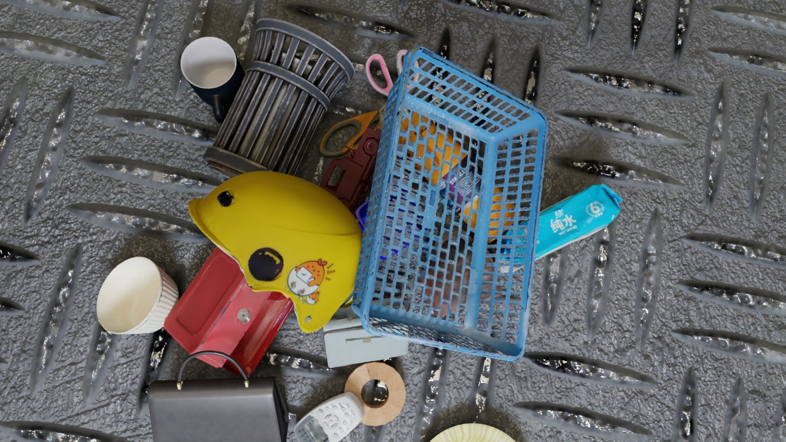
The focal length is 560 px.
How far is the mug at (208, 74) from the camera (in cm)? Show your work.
Edges: (186, 45), (230, 105)
Actual size ~ 11.7 cm
Size in the image = sqrt((230 - 186)**2 + (105 - 45)**2) = 74 px
Distance from the camera = focal length * actual size / size in the image = 560 * 11.7 / 74 = 88.5 cm
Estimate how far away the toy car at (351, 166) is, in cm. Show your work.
Edges: (380, 129), (327, 190)
Actual size ~ 12.6 cm
Size in the image = sqrt((380 - 327)**2 + (190 - 129)**2) = 81 px
Distance from the camera = focal length * actual size / size in the image = 560 * 12.6 / 81 = 87.1 cm
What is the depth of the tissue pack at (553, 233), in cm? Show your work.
Edges: (500, 260), (622, 199)
Actual size ~ 21.3 cm
Size in the image = sqrt((622 - 500)**2 + (260 - 199)**2) = 136 px
Distance from the camera = focal length * actual size / size in the image = 560 * 21.3 / 136 = 87.7 cm
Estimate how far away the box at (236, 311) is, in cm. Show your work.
Edges: (237, 263), (180, 345)
Actual size ~ 14.6 cm
Size in the image = sqrt((237 - 180)**2 + (345 - 263)**2) = 100 px
Distance from the camera = focal length * actual size / size in the image = 560 * 14.6 / 100 = 81.8 cm
